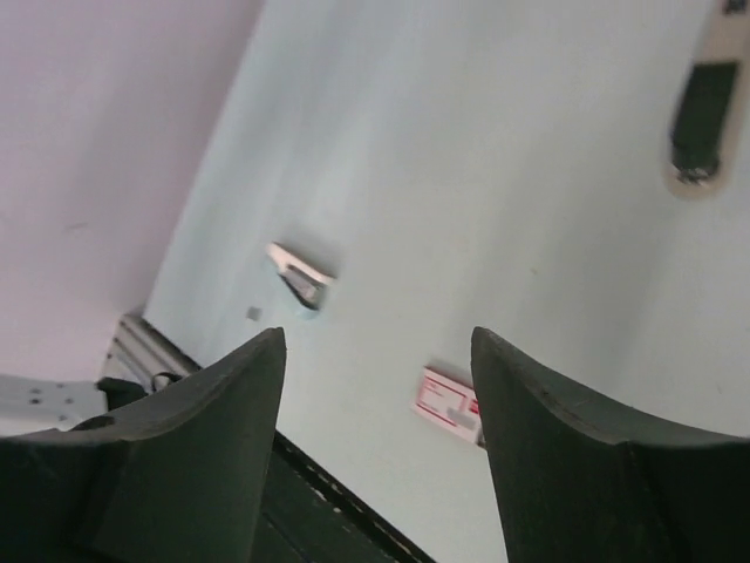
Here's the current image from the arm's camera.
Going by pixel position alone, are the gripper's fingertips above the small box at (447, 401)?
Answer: Yes.
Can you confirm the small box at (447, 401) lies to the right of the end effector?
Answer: Yes.
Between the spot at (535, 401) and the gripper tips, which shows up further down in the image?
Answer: The spot at (535, 401).
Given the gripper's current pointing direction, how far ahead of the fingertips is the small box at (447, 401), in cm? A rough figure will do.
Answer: 8 centimetres.
